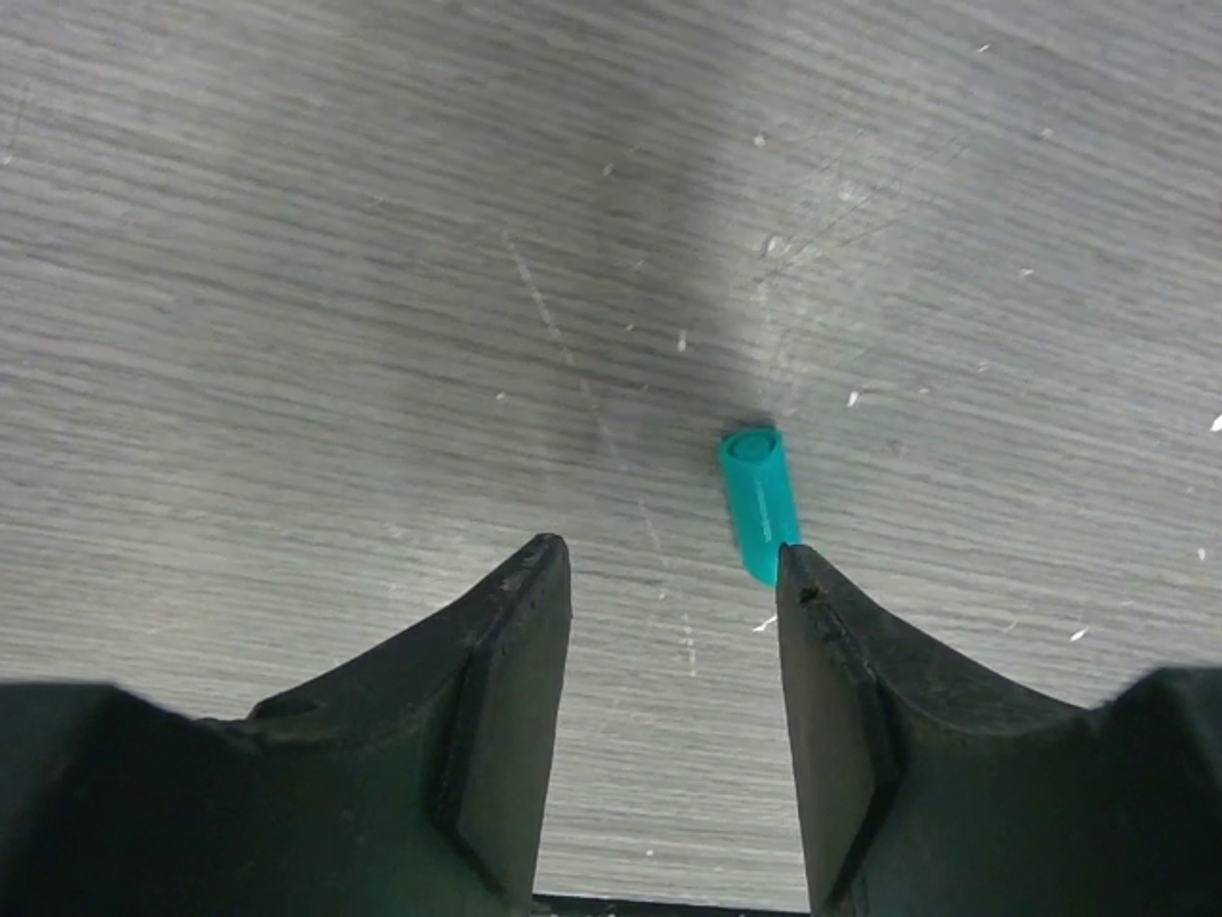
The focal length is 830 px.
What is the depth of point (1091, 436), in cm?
16.5
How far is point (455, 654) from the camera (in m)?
0.092
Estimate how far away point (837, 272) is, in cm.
13.9
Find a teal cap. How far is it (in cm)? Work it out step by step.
Location: (760, 501)
Edges: (730, 512), (794, 499)
Apparent size = √((794 − 730)² + (512 − 499)²) = 65 px
True size ≈ 1.3 cm
Depth = focal length × true size / apparent size = 830 × 1.3 / 65 = 16.6 cm
